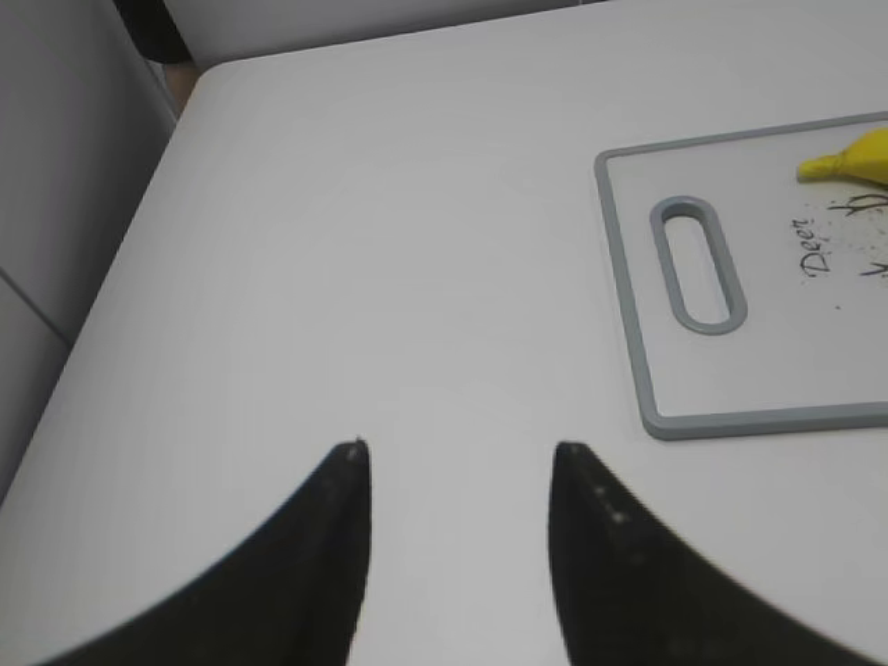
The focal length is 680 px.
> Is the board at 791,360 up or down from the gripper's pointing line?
down
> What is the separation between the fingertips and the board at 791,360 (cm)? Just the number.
30.8
